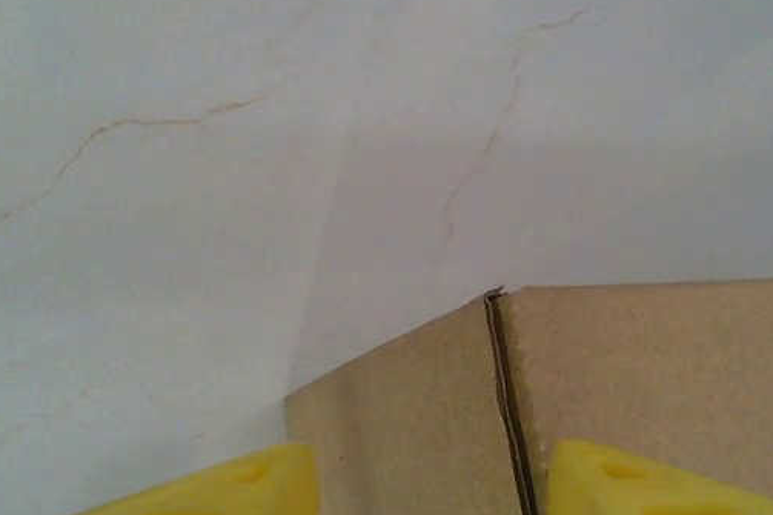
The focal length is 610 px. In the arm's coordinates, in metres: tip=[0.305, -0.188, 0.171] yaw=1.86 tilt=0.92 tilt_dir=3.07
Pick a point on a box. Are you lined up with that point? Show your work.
Box: at (769, 386)
Spot straight below the gripper: (258, 487)
Error right in the image ~ 0.078 m
Error up in the image ~ 0.017 m
Image right, in the arm's axes = (cos(yaw), sin(yaw)) = (cos(1.86), sin(1.86)) = (-0.285, 0.958)
Image up, in the arm's axes = (-sin(yaw), cos(yaw)) = (-0.958, -0.285)
Move = error right * image right + error up * image up = 0.078 * (-0.285, 0.958) + 0.017 * (-0.958, -0.285) = (-0.039, 0.070) m
New position = tip + move = (0.305, -0.188) + (-0.039, 0.070) = (0.266, -0.118) m
Length of the move = sqrt((-0.039)**2 + 0.070**2) = 0.080 m
Lined up (within 0.02 m)? 0.080 >= 0.02, so no
